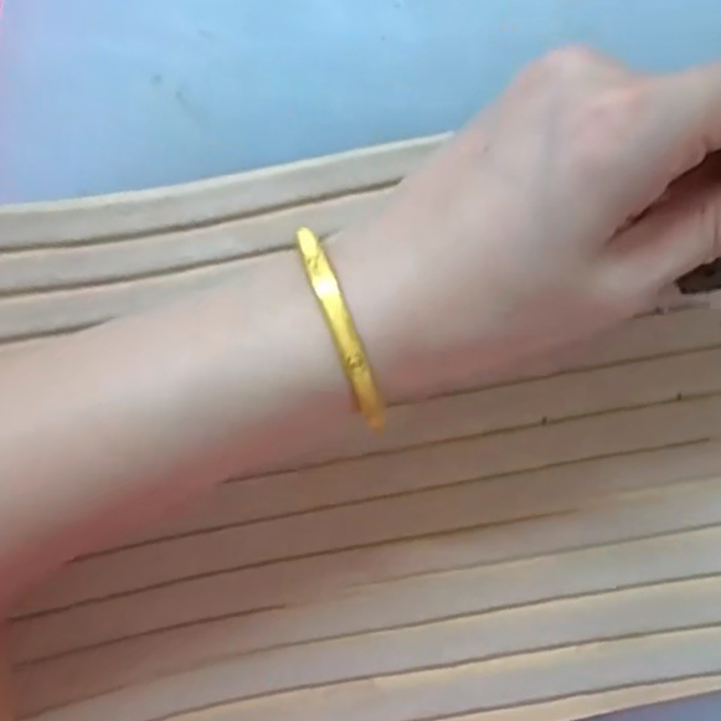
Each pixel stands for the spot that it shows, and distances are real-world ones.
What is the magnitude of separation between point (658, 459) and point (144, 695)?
17.3cm

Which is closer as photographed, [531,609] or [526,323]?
[526,323]

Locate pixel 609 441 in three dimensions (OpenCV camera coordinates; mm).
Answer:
(80, 25, 232)

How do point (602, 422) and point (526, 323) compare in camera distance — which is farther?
point (602, 422)

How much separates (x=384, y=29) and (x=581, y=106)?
11.6cm

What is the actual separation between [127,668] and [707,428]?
0.629 feet

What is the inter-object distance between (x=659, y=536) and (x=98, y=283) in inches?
7.50

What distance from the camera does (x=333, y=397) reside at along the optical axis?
171 mm

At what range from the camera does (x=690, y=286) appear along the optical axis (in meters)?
0.207

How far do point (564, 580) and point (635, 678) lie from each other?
37 millimetres

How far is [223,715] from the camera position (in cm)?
24.3

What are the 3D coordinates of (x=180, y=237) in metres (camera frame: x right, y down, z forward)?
(-0.055, -0.039, 0.242)

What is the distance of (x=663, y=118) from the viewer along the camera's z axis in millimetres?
141

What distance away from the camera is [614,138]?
141 mm

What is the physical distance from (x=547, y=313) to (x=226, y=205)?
123mm

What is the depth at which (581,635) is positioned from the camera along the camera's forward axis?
23.1cm

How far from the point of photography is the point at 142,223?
0.793 feet

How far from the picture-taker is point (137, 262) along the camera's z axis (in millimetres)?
240

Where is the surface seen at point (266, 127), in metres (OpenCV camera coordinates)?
(-0.030, -0.076, 0.244)

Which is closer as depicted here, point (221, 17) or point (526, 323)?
point (526, 323)

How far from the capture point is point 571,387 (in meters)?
0.232
